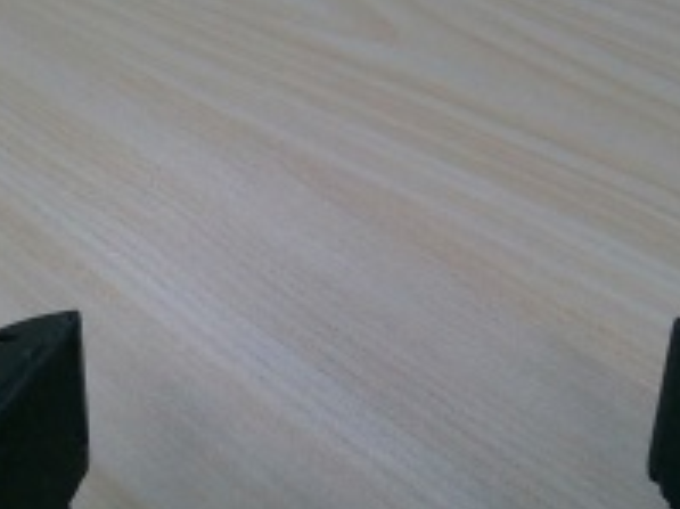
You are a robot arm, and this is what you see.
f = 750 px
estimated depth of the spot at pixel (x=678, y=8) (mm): 214
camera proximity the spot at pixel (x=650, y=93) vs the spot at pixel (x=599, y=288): spot at pixel (x=599, y=288)
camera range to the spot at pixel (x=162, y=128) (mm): 179
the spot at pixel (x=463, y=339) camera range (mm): 142
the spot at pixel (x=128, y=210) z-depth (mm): 161
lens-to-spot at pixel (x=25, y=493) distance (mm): 74
